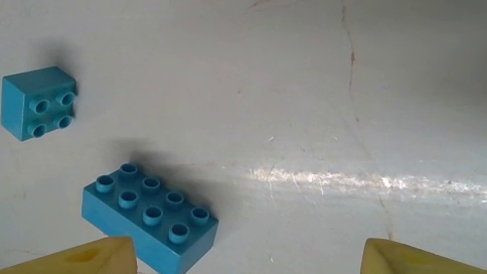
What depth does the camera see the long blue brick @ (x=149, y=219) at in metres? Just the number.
0.183
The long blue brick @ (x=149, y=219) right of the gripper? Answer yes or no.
no
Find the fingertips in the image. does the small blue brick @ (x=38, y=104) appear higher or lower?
higher
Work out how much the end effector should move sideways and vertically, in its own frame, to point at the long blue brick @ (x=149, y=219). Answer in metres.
0.046 to the left, 0.053 down
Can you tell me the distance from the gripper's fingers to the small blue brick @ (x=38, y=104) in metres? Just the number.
0.166
